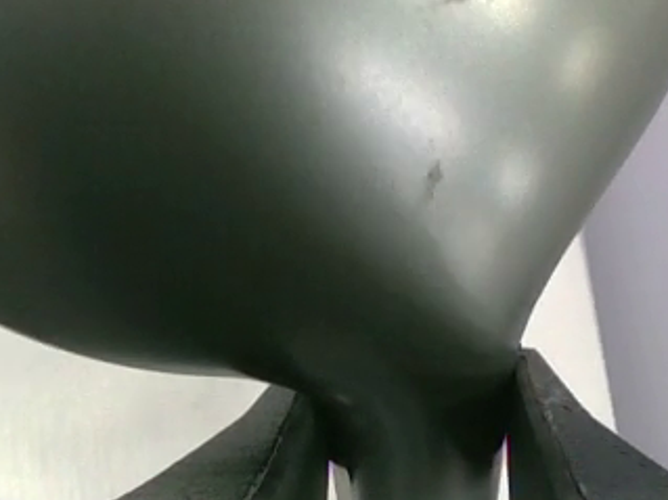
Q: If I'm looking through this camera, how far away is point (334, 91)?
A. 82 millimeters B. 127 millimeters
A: A. 82 millimeters
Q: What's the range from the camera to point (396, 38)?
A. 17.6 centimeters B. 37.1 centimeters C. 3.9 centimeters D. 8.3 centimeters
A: D. 8.3 centimeters
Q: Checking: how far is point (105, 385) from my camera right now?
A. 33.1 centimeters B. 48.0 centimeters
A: A. 33.1 centimeters
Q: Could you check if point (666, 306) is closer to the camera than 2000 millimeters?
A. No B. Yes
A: B. Yes
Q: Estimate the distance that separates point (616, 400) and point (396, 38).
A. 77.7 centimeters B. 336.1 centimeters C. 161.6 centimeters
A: A. 77.7 centimeters
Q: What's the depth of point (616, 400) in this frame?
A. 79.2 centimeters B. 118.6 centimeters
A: A. 79.2 centimeters
